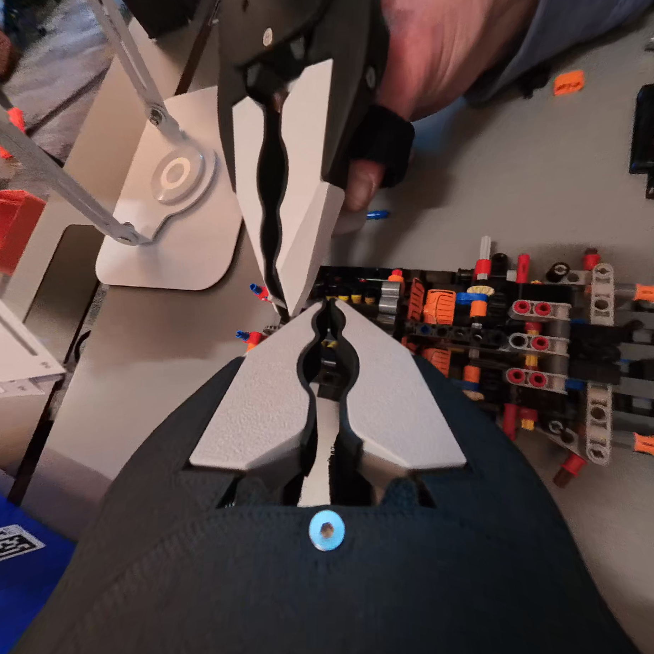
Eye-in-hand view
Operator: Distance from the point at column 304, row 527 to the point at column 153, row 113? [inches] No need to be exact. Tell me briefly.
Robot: Looks like 15 in.
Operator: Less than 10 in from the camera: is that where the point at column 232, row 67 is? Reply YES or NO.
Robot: YES.
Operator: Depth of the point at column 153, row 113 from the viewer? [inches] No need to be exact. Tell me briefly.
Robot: Depth: 11 in.
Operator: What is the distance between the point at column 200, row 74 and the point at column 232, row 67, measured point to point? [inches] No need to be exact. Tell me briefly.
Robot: They're about 11 in apart.
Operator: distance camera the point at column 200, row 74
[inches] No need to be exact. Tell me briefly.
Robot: I'd estimate 13 in.
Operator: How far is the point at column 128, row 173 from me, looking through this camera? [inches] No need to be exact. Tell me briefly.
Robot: That's 13 in.
